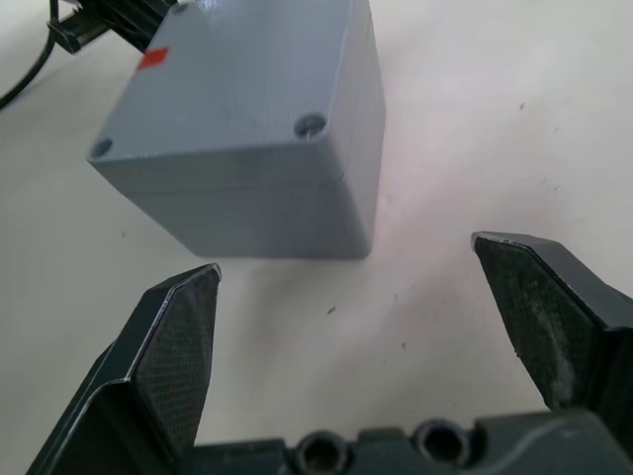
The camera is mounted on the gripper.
I want the one farther from the camera, the point at (x=153, y=355) or the point at (x=480, y=223). -> The point at (x=480, y=223)
Could you check if the point at (x=512, y=305) is closer to the camera than 4.9 cm? Return a boolean. -> False
Please give distance of the point at (x=550, y=201) from the point at (x=153, y=355). -> 12.5 cm
Estimate how far from the lens the point at (x=550, y=201) is. -> 12.6 cm
What's the distance to the point at (x=204, y=214) from the camera position? -> 11.8 cm
Which is the more faraway one, the point at (x=166, y=77) or the point at (x=322, y=93)? -> The point at (x=166, y=77)
Straight-line distance, the point at (x=166, y=77) to the point at (x=322, y=93)? -> 5.4 cm
